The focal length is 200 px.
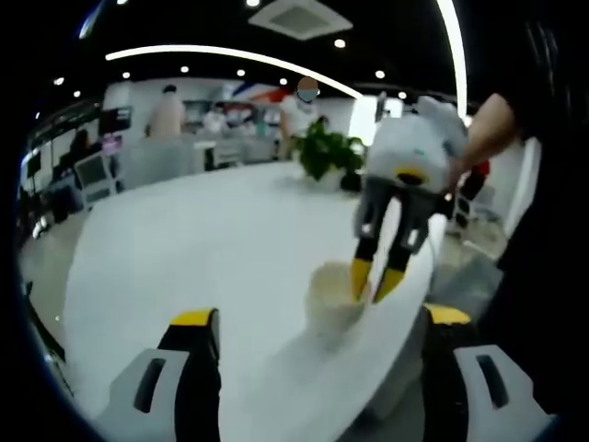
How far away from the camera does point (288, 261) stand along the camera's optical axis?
0.421 m

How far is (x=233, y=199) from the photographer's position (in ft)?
2.268

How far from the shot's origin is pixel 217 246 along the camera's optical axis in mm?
425

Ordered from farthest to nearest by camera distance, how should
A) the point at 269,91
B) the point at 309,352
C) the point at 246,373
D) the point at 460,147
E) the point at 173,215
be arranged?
1. the point at 269,91
2. the point at 173,215
3. the point at 309,352
4. the point at 246,373
5. the point at 460,147

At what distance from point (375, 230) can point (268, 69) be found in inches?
240.89

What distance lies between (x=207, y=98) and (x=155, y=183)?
4.402 m

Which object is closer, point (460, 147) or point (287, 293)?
point (460, 147)

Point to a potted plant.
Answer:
(322, 152)

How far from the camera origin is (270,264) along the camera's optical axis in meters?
0.401

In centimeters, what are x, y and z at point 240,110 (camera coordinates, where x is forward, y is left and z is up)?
(427.9, 196.6, 306.8)

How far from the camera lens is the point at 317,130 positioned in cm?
83.7

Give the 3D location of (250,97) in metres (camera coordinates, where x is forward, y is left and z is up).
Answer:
(4.311, 1.752, 3.546)

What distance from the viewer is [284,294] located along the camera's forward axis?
1.098ft

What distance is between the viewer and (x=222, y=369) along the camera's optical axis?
185 mm

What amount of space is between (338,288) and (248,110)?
5583mm

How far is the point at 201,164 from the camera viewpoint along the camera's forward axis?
2.381 m

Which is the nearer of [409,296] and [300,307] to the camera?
[300,307]

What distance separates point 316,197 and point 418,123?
702 millimetres
